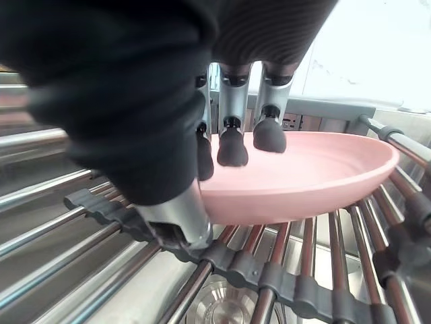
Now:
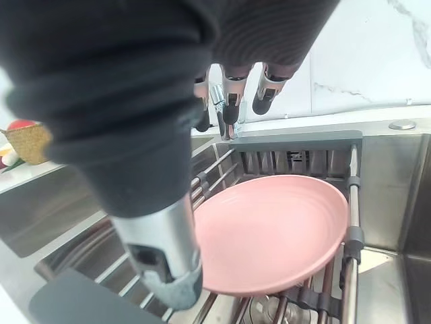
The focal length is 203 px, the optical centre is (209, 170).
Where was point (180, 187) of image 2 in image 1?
on the gripper
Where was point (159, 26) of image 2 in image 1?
on the gripper
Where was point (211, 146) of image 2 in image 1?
hidden
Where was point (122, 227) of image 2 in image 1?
on the gripper
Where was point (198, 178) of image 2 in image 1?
hidden
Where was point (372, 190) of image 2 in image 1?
hidden
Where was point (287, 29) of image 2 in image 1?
on the gripper
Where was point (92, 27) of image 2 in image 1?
on the gripper
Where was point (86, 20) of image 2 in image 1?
on the gripper
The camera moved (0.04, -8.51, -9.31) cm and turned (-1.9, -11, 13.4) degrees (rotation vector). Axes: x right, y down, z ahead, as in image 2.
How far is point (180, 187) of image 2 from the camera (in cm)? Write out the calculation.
Same point in image 1: it moves with the camera, so can't triangulate
Depth ≈ 6.8 cm
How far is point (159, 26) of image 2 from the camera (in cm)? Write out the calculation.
Same point in image 1: it moves with the camera, so can't triangulate
Depth ≈ 4.6 cm
